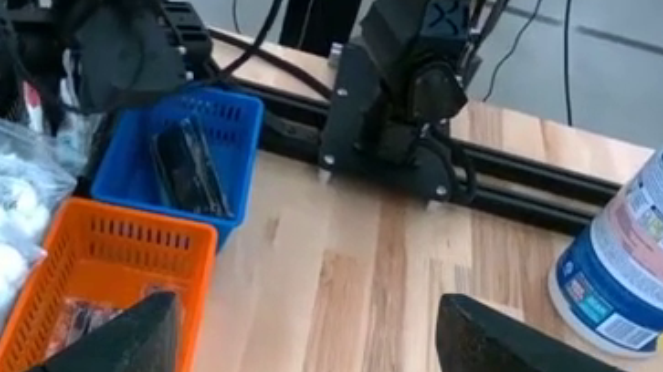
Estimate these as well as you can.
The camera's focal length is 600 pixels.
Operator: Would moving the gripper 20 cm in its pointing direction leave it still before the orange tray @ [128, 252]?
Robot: yes
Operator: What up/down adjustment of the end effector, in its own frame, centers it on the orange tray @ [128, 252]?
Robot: down: 12.8 cm
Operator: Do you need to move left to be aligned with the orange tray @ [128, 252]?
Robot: yes
